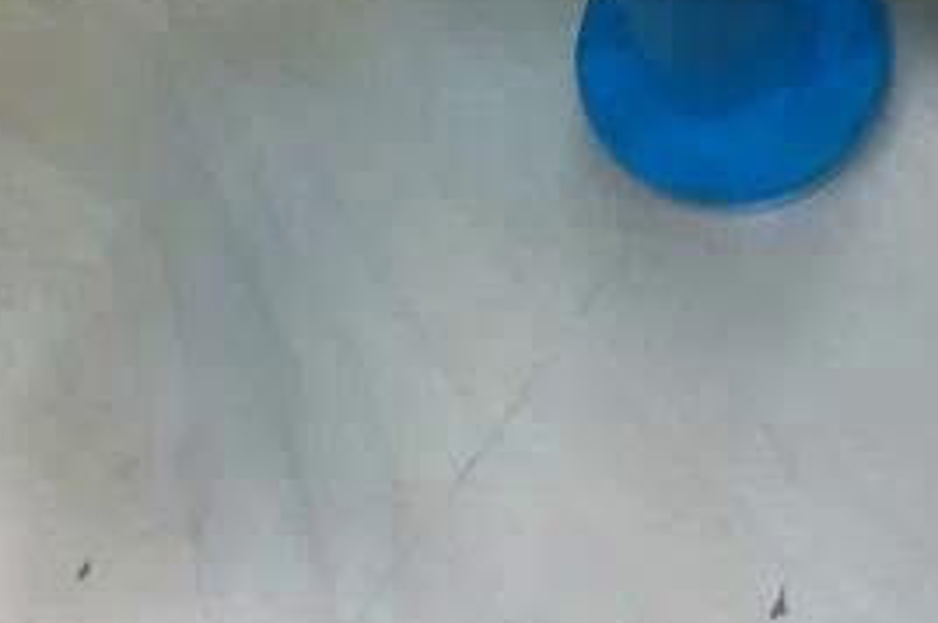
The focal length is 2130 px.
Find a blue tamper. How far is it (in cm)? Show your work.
Location: (733, 68)
Opposite edges: (579, 76), (890, 49)
Size in the image = sqrt((890 - 579)^2 + (76 - 49)^2) = 312 px
Actual size: about 4.9 cm
Depth = focal length * actual size / size in the image = 2130 * 4.9 / 312 = 33.5 cm
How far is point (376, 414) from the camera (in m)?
0.354
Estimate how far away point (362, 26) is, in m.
0.369
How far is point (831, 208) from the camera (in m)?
0.344
